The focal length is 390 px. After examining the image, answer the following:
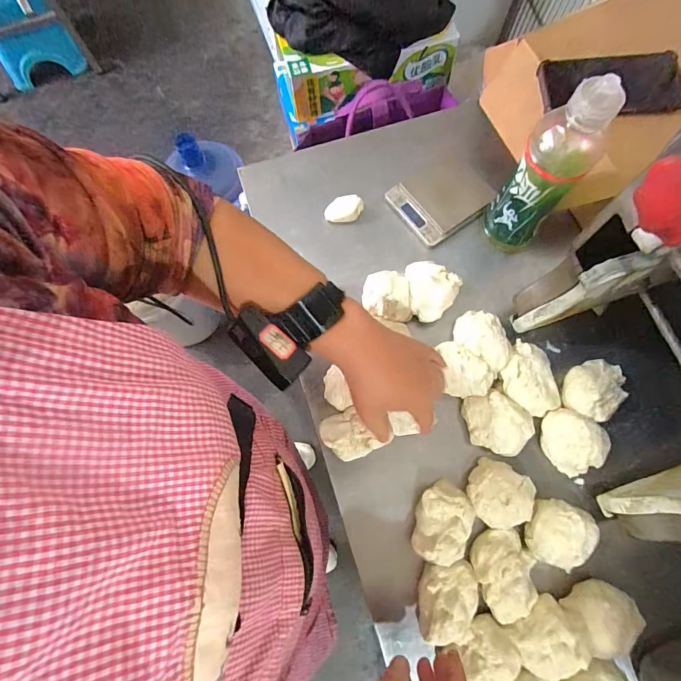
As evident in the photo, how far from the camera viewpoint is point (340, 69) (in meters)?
0.793

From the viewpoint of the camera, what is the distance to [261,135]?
1569 millimetres

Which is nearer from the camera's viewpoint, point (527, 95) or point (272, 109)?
point (527, 95)

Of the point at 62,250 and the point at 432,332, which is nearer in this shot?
the point at 62,250

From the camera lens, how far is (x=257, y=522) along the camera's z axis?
1.006 feet

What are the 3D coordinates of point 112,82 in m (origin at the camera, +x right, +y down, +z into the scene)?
(-0.944, -1.070, 1.635)

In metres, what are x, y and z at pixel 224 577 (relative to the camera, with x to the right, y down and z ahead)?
(-0.058, 0.118, 0.197)

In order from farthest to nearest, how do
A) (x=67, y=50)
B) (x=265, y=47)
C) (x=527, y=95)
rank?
1. (x=265, y=47)
2. (x=67, y=50)
3. (x=527, y=95)

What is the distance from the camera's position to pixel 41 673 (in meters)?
0.144

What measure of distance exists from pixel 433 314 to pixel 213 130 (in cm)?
150.4

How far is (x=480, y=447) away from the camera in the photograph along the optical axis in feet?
1.561

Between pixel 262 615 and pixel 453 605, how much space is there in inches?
8.52

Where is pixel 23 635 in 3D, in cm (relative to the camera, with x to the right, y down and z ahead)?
(-11.1, 10.3, 13.8)

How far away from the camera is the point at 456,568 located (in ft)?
1.365

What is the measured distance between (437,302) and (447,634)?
1.152ft

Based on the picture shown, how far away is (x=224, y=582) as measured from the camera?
19.6 centimetres

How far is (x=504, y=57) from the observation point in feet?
1.764

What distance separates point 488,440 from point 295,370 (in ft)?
0.859

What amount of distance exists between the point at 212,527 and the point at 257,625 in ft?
0.410

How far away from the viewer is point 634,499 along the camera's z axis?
39.8 cm

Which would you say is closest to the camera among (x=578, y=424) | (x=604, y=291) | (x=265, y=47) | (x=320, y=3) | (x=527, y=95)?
(x=604, y=291)

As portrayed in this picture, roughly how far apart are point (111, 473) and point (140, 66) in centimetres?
194.0

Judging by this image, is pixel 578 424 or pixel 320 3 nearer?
pixel 578 424
